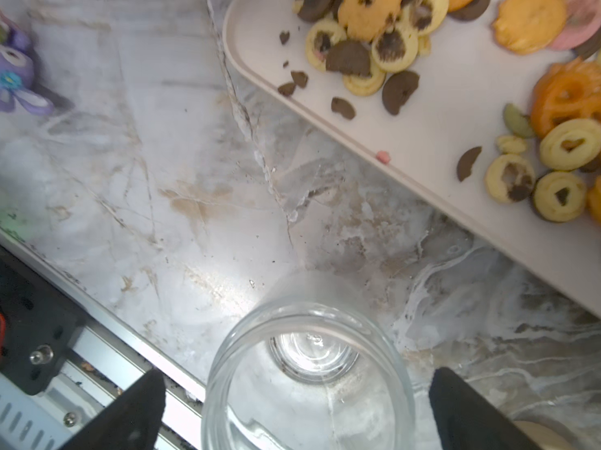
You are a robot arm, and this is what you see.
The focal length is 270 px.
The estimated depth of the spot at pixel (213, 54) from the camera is 21.1 centimeters.
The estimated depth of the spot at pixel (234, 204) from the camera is 20.6 centimeters.
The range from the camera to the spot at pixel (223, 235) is 20.6 centimeters.
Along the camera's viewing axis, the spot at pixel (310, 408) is 19.6 centimeters out.
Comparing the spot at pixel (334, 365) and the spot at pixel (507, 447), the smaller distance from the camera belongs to the spot at pixel (507, 447).
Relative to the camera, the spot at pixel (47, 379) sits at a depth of 20.6 centimeters.
